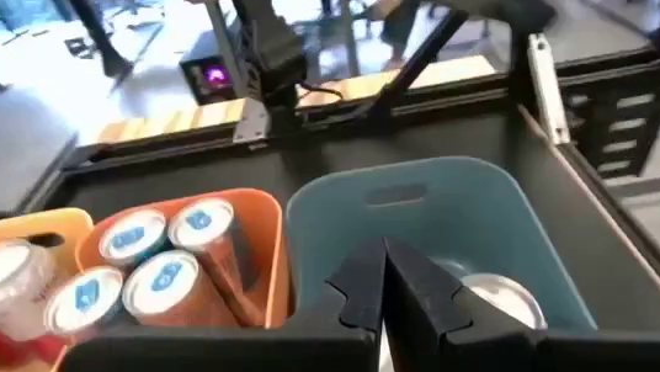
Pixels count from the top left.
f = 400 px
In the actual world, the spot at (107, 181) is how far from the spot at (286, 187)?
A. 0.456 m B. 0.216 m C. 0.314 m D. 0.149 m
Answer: C
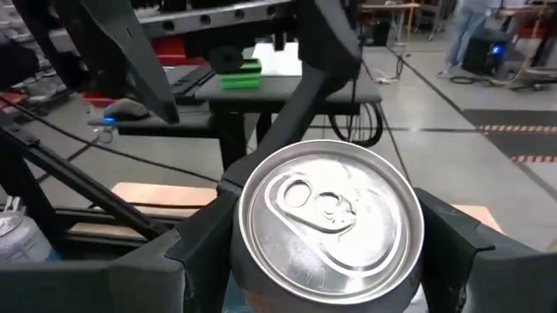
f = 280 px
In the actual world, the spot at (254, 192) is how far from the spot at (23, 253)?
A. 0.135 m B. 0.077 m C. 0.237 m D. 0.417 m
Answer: D
